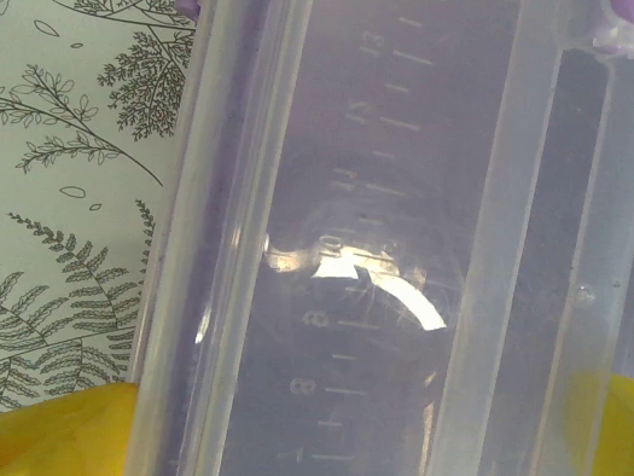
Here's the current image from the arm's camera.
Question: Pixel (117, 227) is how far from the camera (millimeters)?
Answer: Looks like 182 mm.

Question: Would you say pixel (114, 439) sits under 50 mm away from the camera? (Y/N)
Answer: N

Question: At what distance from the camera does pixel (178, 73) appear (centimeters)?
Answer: I'd say 18.2 cm.

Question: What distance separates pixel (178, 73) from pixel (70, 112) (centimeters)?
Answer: Just about 4.2 cm.

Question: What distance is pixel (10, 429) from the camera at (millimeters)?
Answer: Pixel (10, 429) sits about 76 mm away.

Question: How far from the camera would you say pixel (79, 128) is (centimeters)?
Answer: 17.7 cm from the camera.

